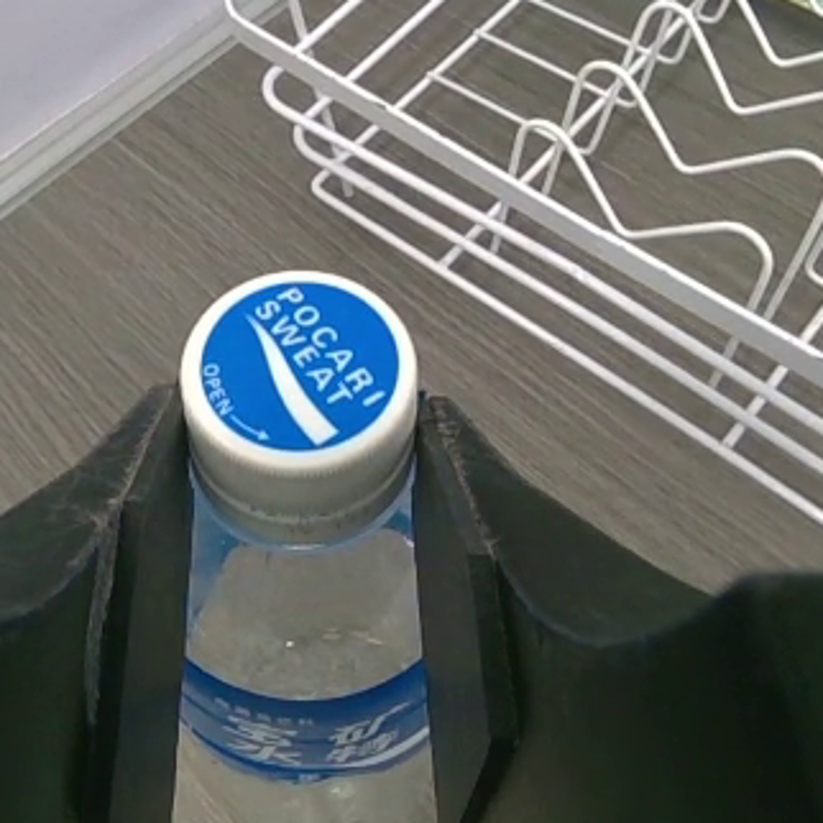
Which way should I slide the picture under the crop box to centre the rack seen at (765, 328), right or left?
left
Which side edge of the frame is the rack seen at (765, 328) farthest from: left or right?
left
